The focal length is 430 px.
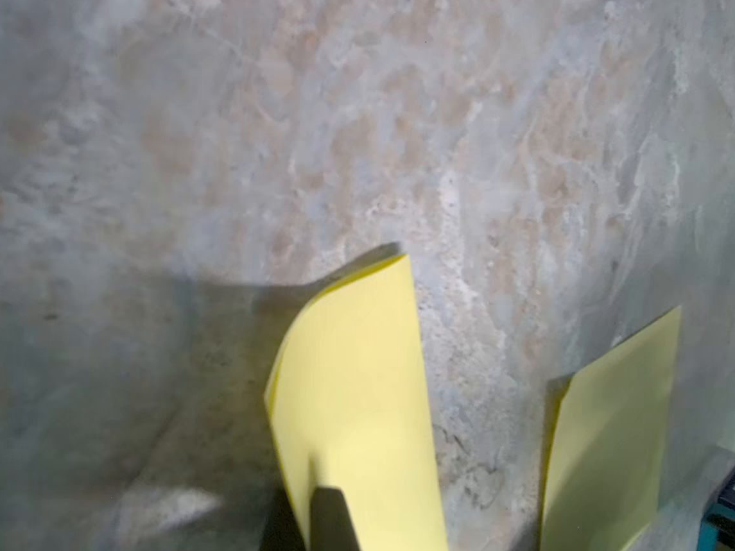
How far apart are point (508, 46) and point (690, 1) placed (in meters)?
0.112

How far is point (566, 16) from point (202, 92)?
114 millimetres

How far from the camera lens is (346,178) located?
0.305ft

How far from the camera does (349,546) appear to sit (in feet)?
0.249

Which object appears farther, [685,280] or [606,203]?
[685,280]

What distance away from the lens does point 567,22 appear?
134 millimetres

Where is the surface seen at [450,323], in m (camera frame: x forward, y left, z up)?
(0.124, -0.022, -0.012)

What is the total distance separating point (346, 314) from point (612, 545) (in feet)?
0.715

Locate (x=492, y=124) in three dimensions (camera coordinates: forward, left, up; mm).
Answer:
(121, -32, 38)

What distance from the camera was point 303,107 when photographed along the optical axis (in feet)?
0.274

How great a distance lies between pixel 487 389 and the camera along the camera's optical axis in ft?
0.463

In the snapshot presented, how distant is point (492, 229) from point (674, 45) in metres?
0.117

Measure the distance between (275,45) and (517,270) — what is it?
9.7cm

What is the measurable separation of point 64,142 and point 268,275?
0.134 feet

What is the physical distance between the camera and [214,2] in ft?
0.228

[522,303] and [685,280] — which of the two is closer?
[522,303]

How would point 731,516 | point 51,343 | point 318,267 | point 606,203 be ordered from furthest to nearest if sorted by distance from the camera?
point 731,516 → point 606,203 → point 318,267 → point 51,343

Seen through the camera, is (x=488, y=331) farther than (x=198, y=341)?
Yes

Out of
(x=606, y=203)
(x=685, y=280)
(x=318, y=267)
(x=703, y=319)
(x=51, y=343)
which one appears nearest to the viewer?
(x=51, y=343)

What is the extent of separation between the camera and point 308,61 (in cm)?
8.3

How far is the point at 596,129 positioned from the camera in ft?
0.508

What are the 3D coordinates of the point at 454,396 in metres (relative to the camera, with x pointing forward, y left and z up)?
(0.131, -0.024, -0.033)

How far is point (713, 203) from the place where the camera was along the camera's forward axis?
23.6cm
